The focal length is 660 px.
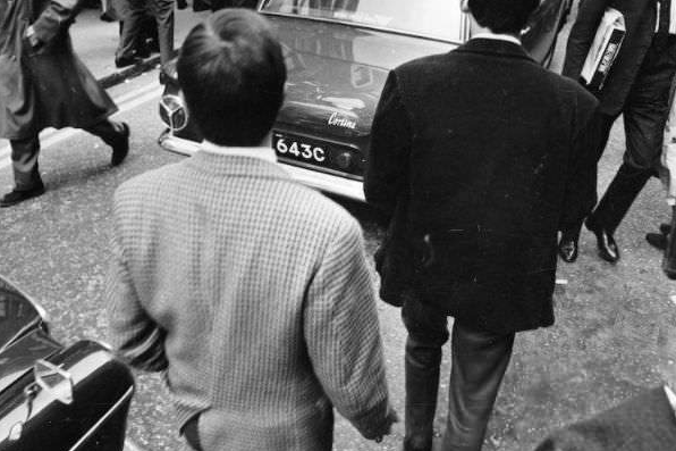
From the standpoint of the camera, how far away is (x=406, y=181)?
2060 millimetres

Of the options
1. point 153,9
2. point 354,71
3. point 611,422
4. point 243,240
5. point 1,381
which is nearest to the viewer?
point 611,422

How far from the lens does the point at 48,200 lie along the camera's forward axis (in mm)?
4595

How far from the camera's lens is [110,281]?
1.55 metres

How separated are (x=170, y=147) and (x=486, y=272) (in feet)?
9.49

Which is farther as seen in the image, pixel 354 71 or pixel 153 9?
pixel 153 9

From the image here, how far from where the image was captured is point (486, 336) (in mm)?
2083

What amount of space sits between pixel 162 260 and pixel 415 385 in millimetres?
1315

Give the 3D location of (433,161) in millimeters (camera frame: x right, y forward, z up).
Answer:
(275, 1904, 183)

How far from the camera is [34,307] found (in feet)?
6.97

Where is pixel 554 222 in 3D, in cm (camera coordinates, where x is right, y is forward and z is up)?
(64, 198, 1)

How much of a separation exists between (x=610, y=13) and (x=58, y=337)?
3369mm

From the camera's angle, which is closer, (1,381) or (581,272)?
(1,381)

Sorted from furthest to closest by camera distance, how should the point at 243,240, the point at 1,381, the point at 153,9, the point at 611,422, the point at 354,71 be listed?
the point at 153,9 > the point at 354,71 > the point at 1,381 > the point at 243,240 > the point at 611,422

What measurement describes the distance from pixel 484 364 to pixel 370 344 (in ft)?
2.49

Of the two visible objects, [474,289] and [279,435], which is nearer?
[279,435]

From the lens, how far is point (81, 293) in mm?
3635

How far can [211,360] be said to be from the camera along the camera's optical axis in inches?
58.9

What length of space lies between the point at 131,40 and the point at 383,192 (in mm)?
5908

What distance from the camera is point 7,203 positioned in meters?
4.50

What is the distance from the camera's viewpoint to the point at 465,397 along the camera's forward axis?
2197 millimetres

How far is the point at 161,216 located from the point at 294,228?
11.9 inches

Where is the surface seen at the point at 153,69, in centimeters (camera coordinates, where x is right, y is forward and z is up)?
(-211, 741, 178)
